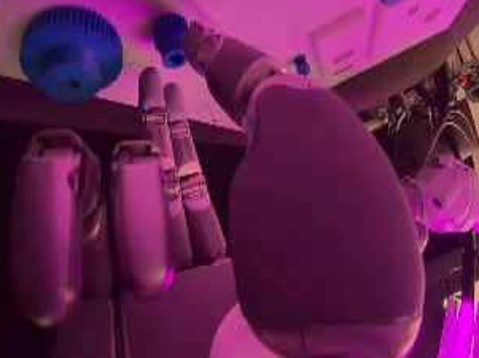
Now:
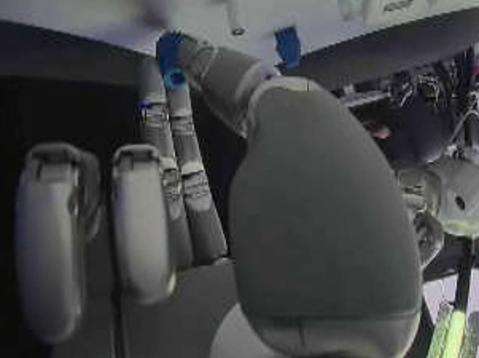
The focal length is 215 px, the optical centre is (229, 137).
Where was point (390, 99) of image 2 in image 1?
[388, 124]
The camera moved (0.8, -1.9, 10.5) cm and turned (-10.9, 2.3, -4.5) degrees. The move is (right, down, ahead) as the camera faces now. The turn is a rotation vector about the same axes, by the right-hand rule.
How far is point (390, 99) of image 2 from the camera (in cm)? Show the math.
Match in image 1: (388, 124)
Lens distortion: too large to triangulate
Depth by eye ≈ 121.5 cm
